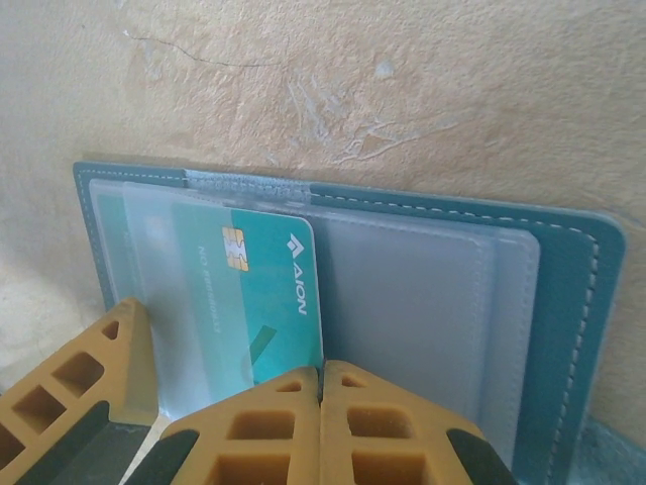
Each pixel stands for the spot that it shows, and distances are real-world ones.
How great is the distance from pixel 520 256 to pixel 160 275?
10.8cm

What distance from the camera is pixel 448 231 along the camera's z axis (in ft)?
0.256

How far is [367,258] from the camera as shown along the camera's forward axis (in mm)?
89

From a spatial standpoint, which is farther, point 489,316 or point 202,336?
point 202,336

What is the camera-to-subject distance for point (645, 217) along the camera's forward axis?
6.2 centimetres

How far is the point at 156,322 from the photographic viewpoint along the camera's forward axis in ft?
0.467

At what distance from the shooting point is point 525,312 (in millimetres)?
75

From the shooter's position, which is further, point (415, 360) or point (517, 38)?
point (415, 360)

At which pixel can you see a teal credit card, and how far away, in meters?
(264,293), 0.105 meters

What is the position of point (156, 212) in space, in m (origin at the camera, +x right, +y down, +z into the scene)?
(-0.051, -0.009, 0.123)

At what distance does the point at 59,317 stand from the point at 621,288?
237 millimetres

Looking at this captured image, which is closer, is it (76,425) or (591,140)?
(591,140)

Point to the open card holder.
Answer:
[565,304]

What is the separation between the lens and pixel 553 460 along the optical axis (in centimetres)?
8.1

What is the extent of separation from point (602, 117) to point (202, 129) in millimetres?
90

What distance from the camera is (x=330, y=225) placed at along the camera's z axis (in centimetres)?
9.2

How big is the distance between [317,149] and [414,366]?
55mm

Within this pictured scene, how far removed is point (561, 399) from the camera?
0.076m

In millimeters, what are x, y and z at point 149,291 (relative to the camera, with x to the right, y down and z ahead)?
(-60, 18, 139)
